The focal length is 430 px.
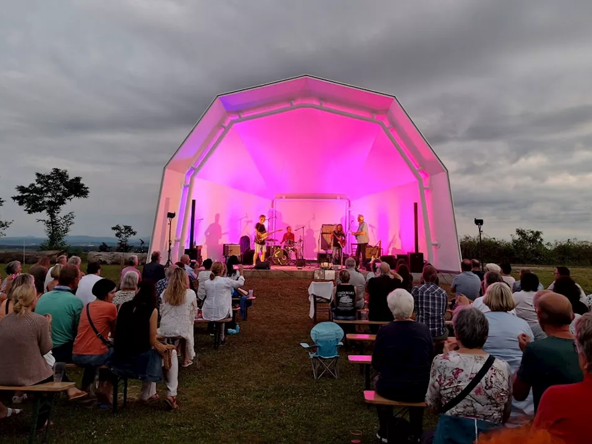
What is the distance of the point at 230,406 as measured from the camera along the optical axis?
163 inches

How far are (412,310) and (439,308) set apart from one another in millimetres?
1859

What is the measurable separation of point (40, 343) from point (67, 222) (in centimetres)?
3013

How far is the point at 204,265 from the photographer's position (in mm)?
7396

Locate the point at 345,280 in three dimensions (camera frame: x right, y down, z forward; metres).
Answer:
(0.74, 0.85, 6.33)

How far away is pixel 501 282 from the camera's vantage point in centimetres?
291

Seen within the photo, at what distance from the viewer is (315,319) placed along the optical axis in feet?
26.5

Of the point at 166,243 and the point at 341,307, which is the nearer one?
the point at 341,307

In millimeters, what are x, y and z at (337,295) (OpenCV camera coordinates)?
(602, 1058, 6257)

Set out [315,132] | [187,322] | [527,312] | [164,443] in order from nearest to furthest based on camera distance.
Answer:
[164,443], [527,312], [187,322], [315,132]

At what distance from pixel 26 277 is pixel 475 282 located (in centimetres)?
493

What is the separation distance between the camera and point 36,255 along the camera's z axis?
21.3m

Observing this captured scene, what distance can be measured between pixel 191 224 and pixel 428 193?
23.9 feet

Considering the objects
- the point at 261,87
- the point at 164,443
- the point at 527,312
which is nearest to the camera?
the point at 164,443

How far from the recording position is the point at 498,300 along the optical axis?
2937 mm

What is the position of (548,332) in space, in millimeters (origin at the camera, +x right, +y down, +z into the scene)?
(1339, 586, 2218)

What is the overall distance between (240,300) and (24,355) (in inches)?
199

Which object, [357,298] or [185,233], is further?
[185,233]

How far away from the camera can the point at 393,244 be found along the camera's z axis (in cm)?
1532

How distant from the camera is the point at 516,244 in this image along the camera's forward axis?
24.0 meters

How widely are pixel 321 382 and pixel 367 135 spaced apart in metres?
10.9

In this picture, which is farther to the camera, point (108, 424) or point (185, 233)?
point (185, 233)

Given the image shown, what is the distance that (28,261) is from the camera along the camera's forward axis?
20774mm
